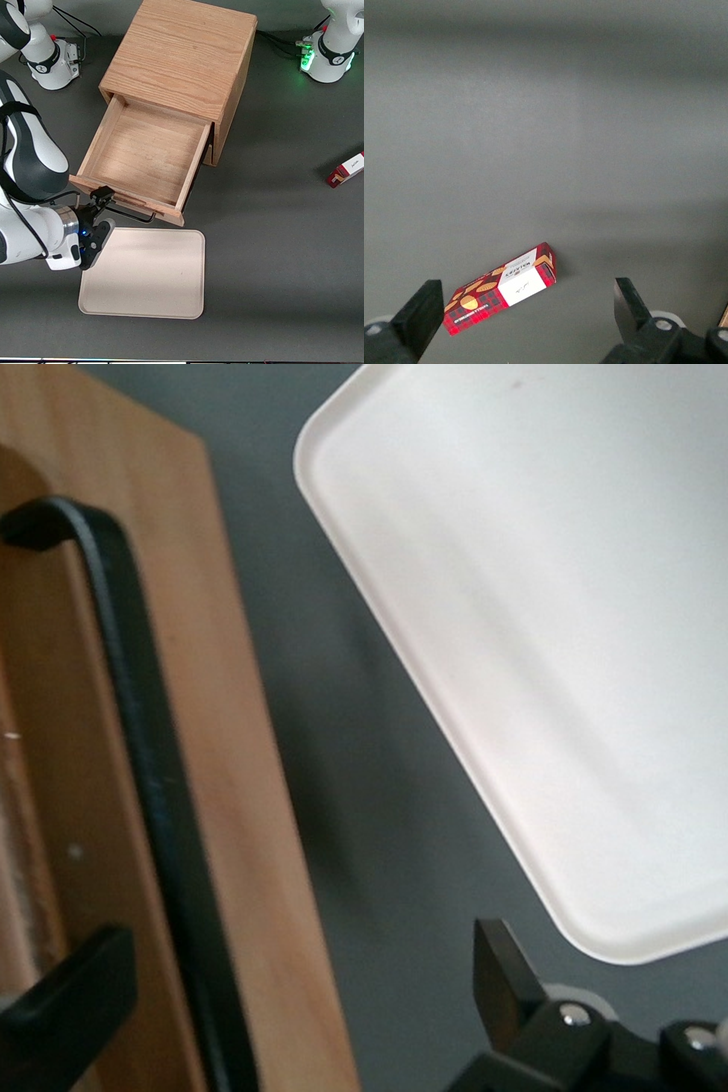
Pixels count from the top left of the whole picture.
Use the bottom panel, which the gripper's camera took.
In this picture, how far from the camera is the handle @ 152,776? Measure in inches. A rough figure will do. 5 inches
For this image, determine the depth of point 541,751. Measure in inches. A rough figure will do. 14 inches
Tell me the distance between the camera and point 249,542. Measure in inches. A rough figure will do. 16 inches
depth of point 624,439
Measure in inches. A rough figure will do. 12 inches
Estimate depth: point 50,992. Measure in inches. A rough figure will do. 4 inches
Quick check: how far is point 624,439 from the handle @ 152,776? Measure in inches. A rough figure will do. 12 inches
For point 212,663 and point 128,995, whose distance to the camera is larger? Point 212,663
